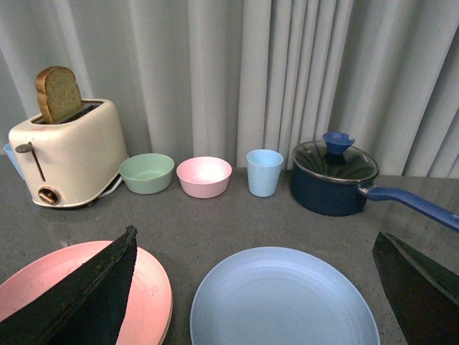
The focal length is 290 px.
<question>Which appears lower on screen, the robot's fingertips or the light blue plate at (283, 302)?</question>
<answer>the light blue plate at (283, 302)</answer>
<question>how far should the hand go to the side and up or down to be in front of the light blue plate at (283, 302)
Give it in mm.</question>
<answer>right: 64, down: 271</answer>
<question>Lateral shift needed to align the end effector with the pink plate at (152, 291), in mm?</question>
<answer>left: 112</answer>
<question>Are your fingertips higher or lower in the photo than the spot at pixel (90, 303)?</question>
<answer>higher</answer>
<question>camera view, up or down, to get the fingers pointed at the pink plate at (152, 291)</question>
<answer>down</answer>
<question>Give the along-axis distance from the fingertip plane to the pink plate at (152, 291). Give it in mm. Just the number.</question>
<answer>175</answer>
